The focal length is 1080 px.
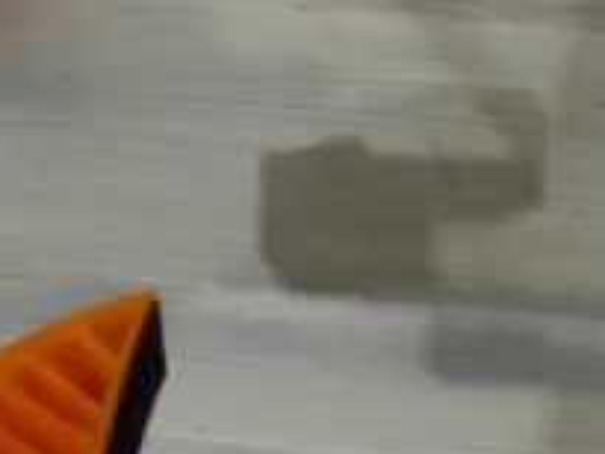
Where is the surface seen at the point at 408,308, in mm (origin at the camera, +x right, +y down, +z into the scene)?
(34, 26, 344)

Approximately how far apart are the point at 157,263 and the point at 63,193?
36 mm

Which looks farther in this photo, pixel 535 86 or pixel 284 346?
pixel 284 346

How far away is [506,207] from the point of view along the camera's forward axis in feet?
1.083

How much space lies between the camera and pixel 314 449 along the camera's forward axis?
361 mm

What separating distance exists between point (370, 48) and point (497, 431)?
132mm

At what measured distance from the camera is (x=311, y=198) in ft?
1.110

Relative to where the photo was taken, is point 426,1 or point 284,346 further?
point 284,346

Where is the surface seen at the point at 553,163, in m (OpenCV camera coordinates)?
(0.077, -0.019, 0.325)

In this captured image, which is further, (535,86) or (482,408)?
(482,408)

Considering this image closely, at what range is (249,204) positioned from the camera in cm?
34.1

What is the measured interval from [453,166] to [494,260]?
33mm

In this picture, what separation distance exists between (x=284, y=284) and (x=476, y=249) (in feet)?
0.204

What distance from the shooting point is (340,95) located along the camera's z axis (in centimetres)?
32.8

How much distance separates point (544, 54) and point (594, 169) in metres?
0.038

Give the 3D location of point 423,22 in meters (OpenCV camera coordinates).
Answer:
(0.036, -0.060, 0.319)

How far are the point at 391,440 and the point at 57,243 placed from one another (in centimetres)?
12.6

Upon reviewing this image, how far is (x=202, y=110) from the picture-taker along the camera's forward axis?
1.101 feet

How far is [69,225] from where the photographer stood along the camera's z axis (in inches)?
13.84

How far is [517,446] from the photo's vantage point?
0.351 metres

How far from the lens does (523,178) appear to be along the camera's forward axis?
327mm
